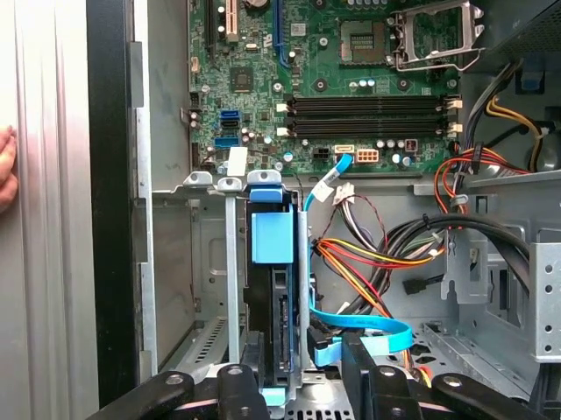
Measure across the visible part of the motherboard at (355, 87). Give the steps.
Physical size ≈ 24.3 cm
Edge pixels: (189, 87), (458, 87)
Size in pixels = 458 - 189 = 269 px
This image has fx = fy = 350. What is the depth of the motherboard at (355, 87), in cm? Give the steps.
Depth = focal length × physical size / size in pixels = 350 × 24.3 / 269 = 31.6 cm
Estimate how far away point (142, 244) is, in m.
0.169
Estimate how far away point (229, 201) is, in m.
0.181
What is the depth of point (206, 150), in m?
0.315
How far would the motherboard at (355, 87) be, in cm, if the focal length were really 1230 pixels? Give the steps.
Depth = focal length × physical size / size in pixels = 1230 × 24.3 / 269 = 111.1 cm
